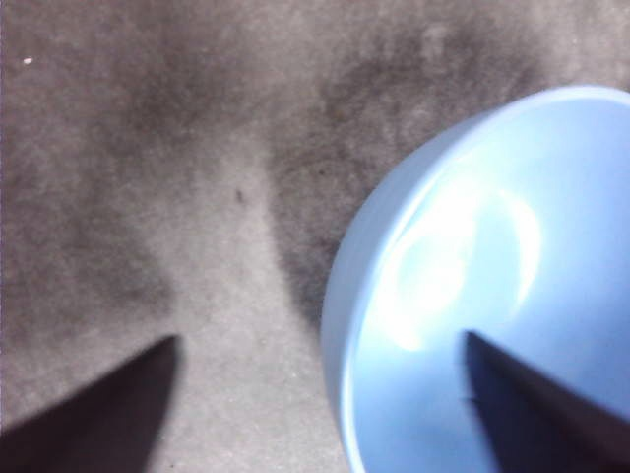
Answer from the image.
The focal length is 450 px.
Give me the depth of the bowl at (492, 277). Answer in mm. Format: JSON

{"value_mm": 177}

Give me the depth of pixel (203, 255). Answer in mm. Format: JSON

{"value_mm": 140}

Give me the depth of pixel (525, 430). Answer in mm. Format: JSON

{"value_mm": 90}

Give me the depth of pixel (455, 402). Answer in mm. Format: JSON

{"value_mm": 170}

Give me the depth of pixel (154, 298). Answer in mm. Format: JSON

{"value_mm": 137}

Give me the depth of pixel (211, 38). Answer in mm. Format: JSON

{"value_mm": 128}

